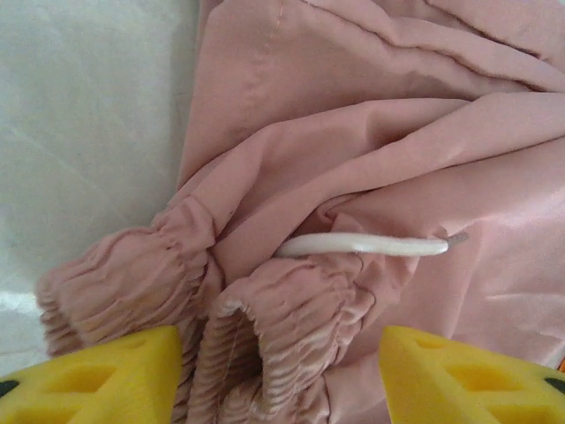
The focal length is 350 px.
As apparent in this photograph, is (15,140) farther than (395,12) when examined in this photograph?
No

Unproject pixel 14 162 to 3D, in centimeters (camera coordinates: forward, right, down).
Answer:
(9.0, -6.9, -1.3)

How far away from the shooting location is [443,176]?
0.111m

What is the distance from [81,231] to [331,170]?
77mm

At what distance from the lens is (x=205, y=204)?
9.5 centimetres

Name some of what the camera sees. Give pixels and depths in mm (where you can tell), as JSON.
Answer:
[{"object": "white string", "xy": [363, 246]}, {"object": "puffy waistband", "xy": [124, 275], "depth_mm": 85}]

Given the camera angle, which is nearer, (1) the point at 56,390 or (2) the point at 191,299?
(1) the point at 56,390

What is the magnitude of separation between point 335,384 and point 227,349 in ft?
0.161

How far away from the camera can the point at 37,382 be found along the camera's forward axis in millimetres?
63

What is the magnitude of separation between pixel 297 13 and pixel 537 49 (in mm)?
108

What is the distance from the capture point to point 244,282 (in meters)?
0.087

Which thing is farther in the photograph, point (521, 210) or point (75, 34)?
point (521, 210)

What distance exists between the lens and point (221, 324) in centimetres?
8.8

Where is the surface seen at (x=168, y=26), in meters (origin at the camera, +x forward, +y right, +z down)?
(0.096, -0.030, -0.052)

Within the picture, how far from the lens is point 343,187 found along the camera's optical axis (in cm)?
10.3

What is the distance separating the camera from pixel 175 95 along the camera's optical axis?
10.3cm

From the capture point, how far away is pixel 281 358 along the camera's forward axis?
0.084m

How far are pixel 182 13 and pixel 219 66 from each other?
0.017m
